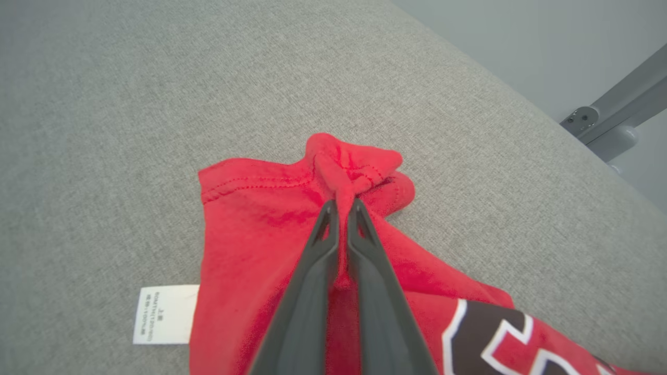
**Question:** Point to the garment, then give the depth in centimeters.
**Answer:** (249, 228), 13.1 cm

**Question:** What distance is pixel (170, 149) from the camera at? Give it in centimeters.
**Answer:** 16.1

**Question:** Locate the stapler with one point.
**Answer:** not in the image

